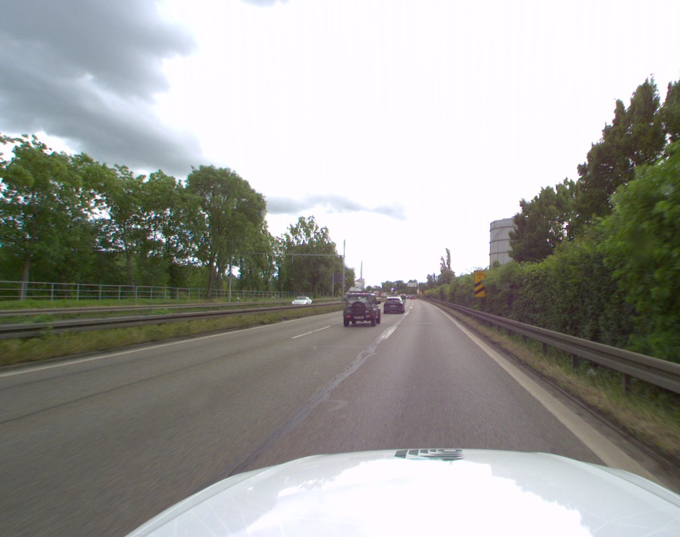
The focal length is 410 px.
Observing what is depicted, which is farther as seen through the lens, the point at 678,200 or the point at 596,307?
the point at 596,307

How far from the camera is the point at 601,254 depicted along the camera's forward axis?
5957mm

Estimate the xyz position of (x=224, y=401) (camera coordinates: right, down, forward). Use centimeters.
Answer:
(-160, 194, 639)

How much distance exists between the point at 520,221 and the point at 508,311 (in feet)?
47.4

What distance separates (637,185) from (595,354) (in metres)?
2.58

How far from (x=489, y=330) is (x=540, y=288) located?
162 inches

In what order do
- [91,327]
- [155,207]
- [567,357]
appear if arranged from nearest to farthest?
[567,357] < [91,327] < [155,207]

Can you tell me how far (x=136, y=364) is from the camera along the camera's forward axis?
10556 millimetres

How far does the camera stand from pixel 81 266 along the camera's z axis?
4115 cm

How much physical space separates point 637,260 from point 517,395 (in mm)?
2588

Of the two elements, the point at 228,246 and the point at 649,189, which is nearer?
the point at 649,189

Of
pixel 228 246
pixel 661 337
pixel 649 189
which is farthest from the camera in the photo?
pixel 228 246

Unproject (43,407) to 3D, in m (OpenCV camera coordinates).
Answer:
(-4.08, 1.98, 6.73)

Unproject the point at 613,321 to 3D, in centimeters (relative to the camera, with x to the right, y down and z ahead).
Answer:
(502, 96, 668)

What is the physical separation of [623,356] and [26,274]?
131 ft

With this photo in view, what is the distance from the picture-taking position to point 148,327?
1507 cm

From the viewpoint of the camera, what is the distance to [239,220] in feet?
158

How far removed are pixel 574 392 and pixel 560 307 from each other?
199 inches

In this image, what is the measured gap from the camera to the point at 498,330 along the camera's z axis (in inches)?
570

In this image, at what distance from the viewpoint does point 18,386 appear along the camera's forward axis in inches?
332

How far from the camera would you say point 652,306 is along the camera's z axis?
186 inches

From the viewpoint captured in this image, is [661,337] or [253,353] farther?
[253,353]

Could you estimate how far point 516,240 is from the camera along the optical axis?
2905 centimetres
